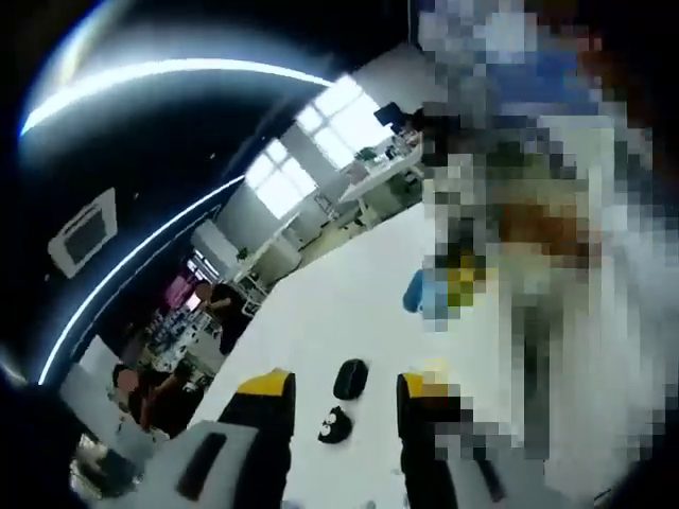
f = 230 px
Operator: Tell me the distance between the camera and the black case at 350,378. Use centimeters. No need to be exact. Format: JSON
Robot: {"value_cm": 40}
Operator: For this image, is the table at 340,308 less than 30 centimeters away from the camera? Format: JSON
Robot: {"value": false}
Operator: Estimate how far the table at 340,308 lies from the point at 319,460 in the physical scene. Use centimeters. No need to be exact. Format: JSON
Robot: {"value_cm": 45}
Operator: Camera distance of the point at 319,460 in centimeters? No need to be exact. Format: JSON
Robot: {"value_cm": 29}
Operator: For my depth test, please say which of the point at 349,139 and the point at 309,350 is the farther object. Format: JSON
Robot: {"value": "point at 349,139"}
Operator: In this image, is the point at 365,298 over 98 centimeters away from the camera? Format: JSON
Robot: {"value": false}
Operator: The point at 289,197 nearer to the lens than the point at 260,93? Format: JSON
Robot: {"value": false}
